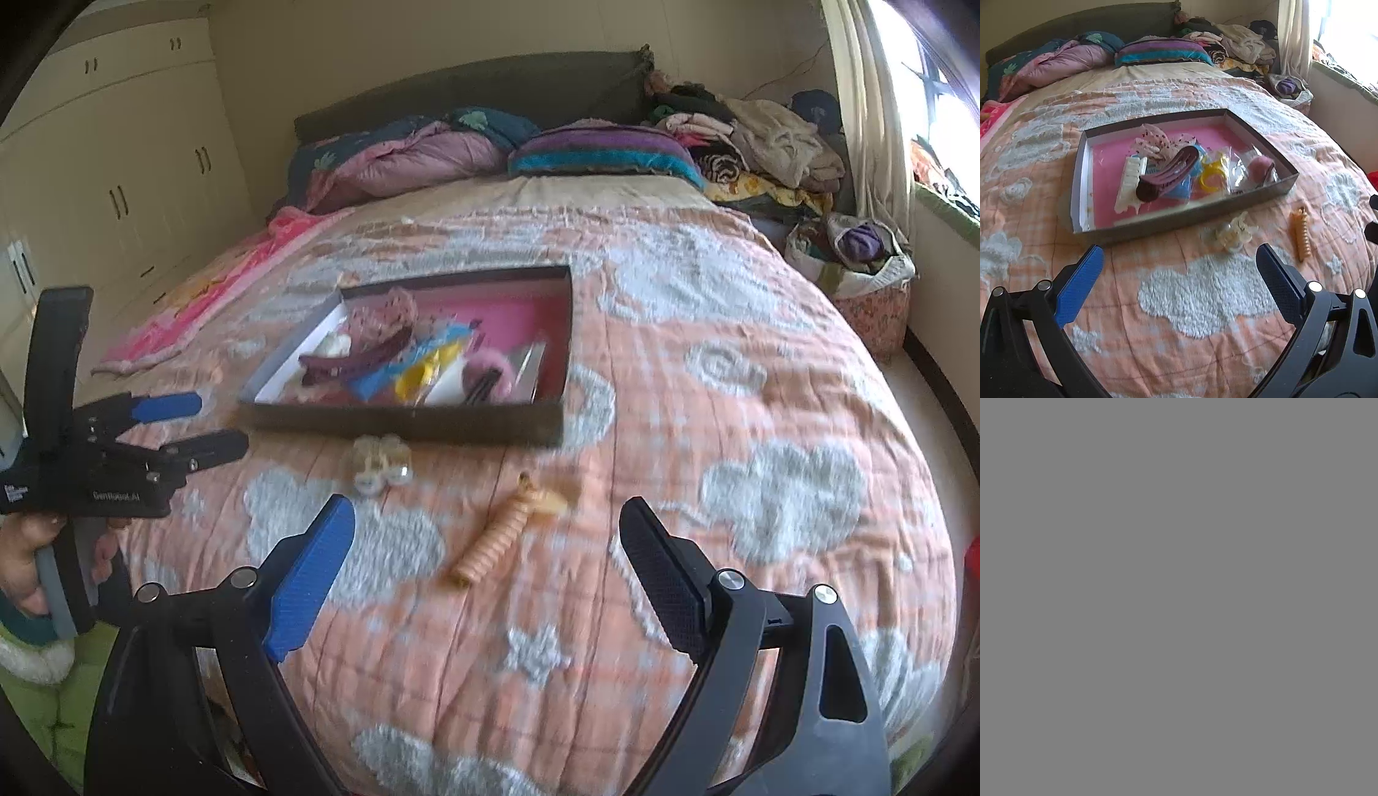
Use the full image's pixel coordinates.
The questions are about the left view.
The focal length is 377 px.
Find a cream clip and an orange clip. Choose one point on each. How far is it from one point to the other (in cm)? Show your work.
Cream clip: at (381, 465), depth ≈ 24.9 cm
Orange clip: at (491, 540), depth ≈ 20.6 cm
Offset in the image plane ≈ 8.2 cm
Depth offset = 24.9 − 20.6 = 4.3 cm
Distance = √(offset in the image plane² + depth offset²) = √(8.2² + 4.3²) = 9.3 cm
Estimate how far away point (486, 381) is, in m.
0.254
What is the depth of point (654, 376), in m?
0.285
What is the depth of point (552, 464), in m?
0.245
